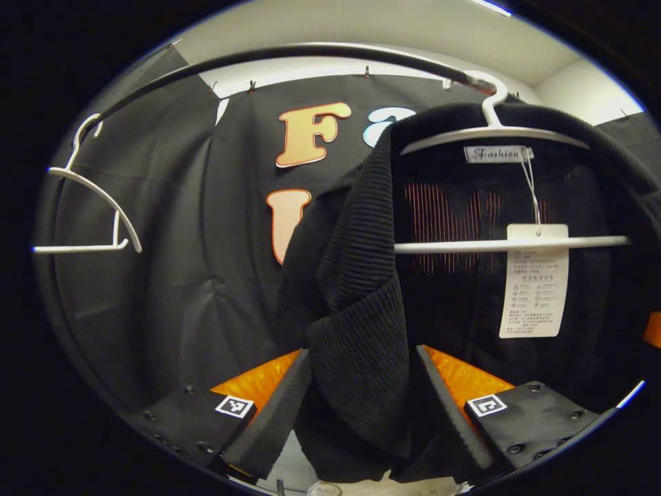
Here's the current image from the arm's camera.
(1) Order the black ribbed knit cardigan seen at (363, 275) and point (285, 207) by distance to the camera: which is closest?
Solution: black ribbed knit cardigan seen at (363, 275)
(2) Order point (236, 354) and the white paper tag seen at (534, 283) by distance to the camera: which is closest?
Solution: white paper tag seen at (534, 283)
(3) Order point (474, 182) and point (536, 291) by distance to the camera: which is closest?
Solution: point (536, 291)
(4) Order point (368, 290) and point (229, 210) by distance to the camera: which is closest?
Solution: point (368, 290)
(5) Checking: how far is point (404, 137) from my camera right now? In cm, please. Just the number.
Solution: 13.2
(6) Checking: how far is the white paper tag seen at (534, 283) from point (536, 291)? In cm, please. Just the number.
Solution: 0.6
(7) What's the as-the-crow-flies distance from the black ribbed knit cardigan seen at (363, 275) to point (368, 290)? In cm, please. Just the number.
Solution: 0.9
